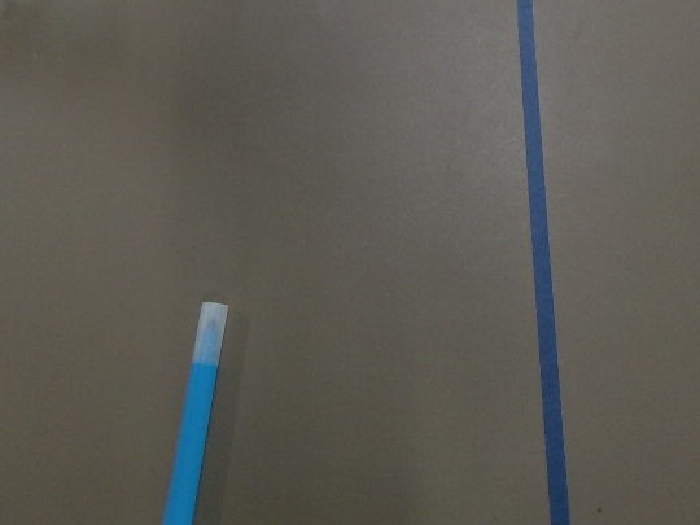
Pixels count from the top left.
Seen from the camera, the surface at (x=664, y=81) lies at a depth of 36.6 centimetres.
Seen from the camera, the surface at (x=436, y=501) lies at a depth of 32.5 centimetres.
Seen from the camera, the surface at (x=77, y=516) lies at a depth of 34.4 centimetres.
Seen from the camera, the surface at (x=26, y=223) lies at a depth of 39.1 centimetres.
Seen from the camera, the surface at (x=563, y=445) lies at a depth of 32.4 centimetres.
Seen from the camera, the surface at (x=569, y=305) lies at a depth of 34.1 centimetres.
